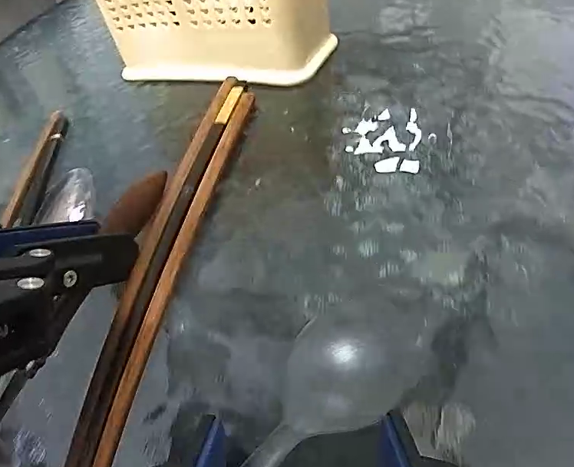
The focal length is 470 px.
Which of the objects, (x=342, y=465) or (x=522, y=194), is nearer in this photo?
(x=342, y=465)

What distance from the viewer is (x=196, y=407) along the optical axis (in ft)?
0.45

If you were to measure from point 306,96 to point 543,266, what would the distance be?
0.476 ft

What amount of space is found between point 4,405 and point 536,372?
0.611 ft

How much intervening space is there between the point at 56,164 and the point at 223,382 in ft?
0.57

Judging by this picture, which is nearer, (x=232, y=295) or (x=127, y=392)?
(x=127, y=392)

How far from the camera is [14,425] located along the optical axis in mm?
138

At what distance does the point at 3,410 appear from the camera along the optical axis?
0.468 feet

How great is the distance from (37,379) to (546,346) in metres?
0.18

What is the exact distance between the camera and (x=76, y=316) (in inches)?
6.56

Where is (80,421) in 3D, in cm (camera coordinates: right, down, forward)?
(-6.8, 5.8, 13.4)

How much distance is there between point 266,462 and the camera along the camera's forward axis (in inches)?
4.82

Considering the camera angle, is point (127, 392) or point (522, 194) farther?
point (522, 194)

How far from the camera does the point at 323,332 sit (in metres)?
0.15

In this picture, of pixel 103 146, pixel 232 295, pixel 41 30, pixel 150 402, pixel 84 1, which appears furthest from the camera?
pixel 84 1

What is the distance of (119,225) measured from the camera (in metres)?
0.18

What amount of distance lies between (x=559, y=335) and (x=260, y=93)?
0.19m

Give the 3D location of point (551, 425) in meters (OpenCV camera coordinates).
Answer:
(0.078, 0.054, 0.115)

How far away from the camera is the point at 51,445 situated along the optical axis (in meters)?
0.13

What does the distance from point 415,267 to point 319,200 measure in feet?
0.16

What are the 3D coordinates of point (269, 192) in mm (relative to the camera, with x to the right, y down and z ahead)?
(-7, -17, 195)

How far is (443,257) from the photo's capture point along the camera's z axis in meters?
0.16

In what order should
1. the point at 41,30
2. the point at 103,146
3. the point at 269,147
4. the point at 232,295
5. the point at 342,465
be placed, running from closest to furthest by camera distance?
the point at 342,465 → the point at 232,295 → the point at 269,147 → the point at 103,146 → the point at 41,30
